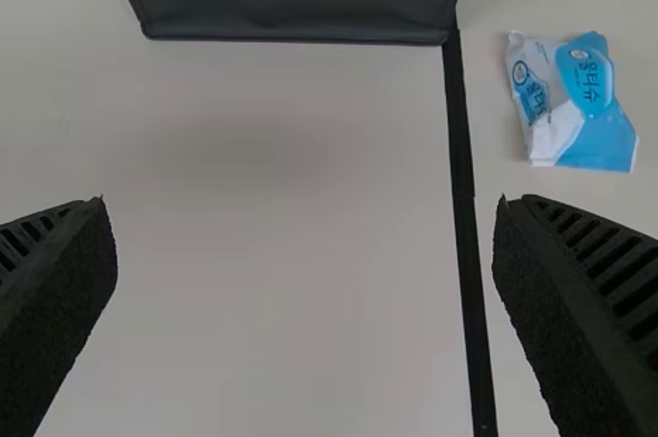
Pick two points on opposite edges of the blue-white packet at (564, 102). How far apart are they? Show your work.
Physical size: about 7.9 cm
Opposite edges: (519, 115), (613, 90)
Size in pixels = sqrt((613 - 519)^2 + (115 - 90)^2) = 97 px
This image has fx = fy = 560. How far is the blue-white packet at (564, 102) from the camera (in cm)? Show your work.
Depth = focal length * physical size / size in pixels = 560 * 7.9 / 97 = 45.6 cm
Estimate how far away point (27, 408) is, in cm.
8.1
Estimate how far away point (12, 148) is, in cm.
48.7
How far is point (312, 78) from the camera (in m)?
0.522
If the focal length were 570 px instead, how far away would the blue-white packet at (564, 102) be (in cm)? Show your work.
Depth = focal length * physical size / size in pixels = 570 * 7.9 / 97 = 46.4 cm
